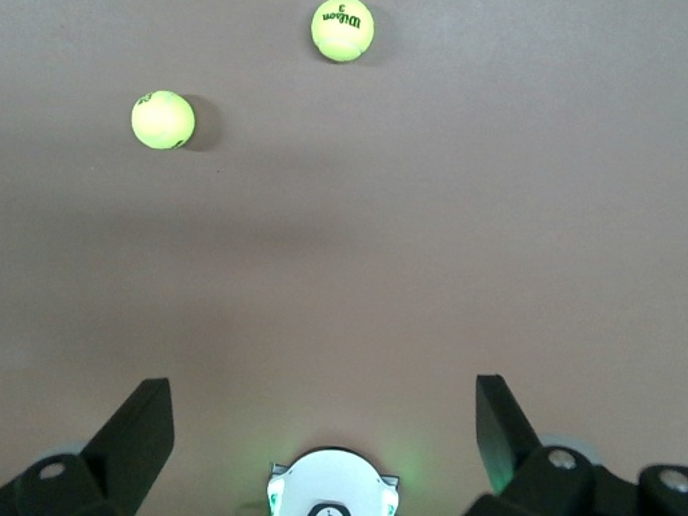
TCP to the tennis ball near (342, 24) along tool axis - 0.40 m
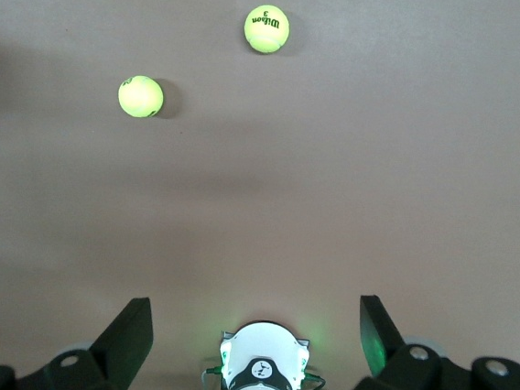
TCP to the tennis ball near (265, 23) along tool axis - 0.38 m
